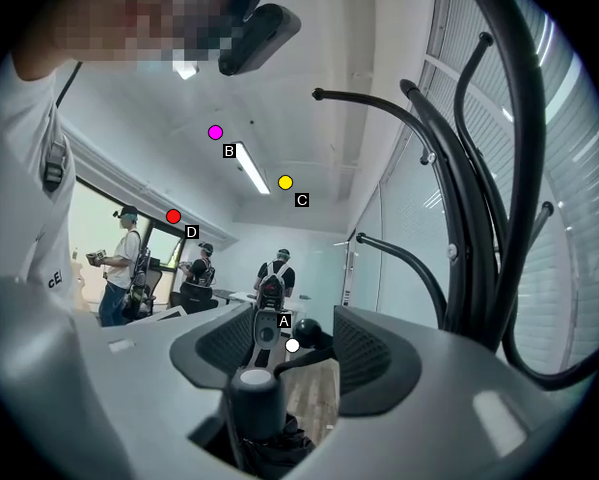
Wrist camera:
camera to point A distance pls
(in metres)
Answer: 2.72
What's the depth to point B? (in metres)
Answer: 2.06
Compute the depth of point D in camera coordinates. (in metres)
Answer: 2.20
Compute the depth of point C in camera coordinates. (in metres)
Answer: 3.38
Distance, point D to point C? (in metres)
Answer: 2.56
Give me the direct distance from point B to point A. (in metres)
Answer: 4.48
